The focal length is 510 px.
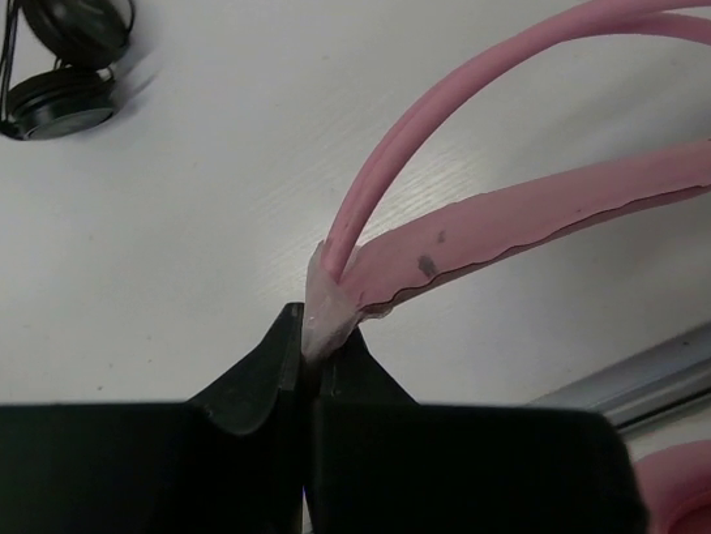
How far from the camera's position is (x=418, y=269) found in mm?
107

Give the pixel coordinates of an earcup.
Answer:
[707,517]

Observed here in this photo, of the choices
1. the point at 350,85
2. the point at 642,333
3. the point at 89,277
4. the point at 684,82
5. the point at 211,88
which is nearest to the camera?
the point at 684,82

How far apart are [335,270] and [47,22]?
1.089ft

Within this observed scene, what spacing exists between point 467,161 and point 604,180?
208mm

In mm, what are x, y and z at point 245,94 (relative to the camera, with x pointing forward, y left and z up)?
(359, 78, 122)

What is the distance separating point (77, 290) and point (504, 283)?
1.141ft

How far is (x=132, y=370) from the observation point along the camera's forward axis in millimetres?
425

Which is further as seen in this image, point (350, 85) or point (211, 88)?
point (211, 88)

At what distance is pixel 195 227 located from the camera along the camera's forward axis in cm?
38.7

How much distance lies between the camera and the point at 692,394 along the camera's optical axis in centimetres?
30.4

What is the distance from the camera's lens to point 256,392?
0.278 ft

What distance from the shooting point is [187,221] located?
388mm

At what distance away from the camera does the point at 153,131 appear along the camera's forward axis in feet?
1.264

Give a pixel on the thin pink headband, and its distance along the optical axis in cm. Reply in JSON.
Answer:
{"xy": [512, 197], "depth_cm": 11.9}

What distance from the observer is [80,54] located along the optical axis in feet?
1.113

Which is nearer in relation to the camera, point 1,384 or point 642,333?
point 642,333

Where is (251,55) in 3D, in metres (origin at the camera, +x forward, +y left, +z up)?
(0.353, 0.073, 0.148)

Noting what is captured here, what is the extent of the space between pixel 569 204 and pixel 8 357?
521 millimetres
